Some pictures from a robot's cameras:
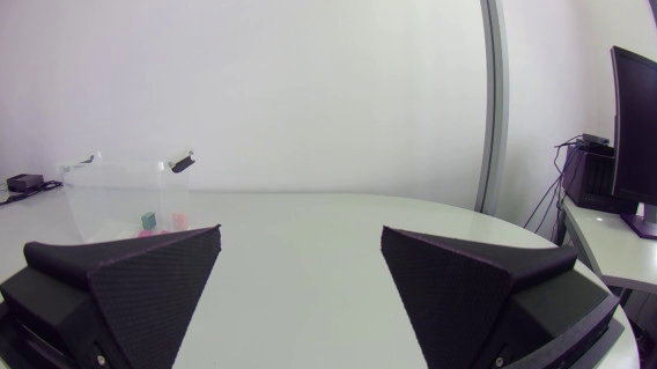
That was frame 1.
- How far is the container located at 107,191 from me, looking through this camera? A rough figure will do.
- Maybe 309 millimeters.
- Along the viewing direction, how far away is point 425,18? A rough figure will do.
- About 705 millimeters.
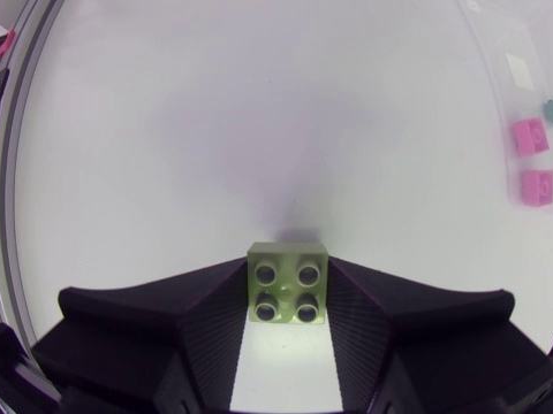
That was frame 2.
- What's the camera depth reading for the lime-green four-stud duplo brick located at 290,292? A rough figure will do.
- The depth is 100 millimeters.
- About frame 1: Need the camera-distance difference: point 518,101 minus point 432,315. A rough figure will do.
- Approximately 764 millimeters.
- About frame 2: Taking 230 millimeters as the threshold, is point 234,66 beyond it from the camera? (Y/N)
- N
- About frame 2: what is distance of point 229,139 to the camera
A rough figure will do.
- Roughly 165 millimeters.
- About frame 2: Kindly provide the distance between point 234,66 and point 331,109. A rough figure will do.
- Straight line: 75 millimeters.
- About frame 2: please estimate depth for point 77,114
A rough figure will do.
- That's 168 millimeters.
